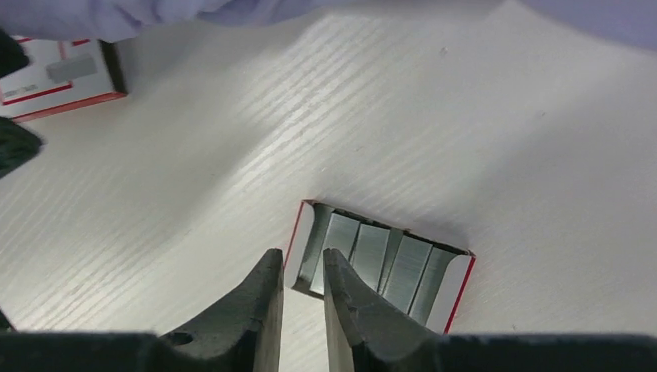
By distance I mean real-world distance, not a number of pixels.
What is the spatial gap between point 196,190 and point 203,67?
0.183 ft

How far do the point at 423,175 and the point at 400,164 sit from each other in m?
0.01

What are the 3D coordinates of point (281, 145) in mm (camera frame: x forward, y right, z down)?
(189, -21, -17)

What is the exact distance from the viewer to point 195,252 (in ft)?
0.67

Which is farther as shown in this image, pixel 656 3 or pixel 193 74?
pixel 193 74

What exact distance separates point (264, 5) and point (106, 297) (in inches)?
6.59

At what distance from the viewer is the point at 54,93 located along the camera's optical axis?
7.69 inches

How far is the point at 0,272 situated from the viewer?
232mm

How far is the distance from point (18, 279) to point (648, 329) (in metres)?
0.30

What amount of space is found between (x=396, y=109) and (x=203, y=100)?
0.09 m

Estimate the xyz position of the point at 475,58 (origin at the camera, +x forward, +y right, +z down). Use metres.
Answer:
(0.170, 0.056, -0.048)

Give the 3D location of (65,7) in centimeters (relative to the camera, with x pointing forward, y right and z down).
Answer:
(13.4, -8.3, -5.6)

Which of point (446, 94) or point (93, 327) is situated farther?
point (93, 327)

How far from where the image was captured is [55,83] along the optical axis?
194 millimetres

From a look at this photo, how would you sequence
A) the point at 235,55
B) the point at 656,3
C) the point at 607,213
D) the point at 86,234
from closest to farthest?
the point at 656,3, the point at 607,213, the point at 235,55, the point at 86,234

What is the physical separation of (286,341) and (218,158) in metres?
0.09

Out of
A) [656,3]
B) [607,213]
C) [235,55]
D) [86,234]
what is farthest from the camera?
[86,234]

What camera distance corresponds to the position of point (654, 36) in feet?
0.49

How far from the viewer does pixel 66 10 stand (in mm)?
134

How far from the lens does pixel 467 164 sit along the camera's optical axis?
175 millimetres

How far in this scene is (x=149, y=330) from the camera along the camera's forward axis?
21.7 centimetres

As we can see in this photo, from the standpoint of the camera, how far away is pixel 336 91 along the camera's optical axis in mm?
181
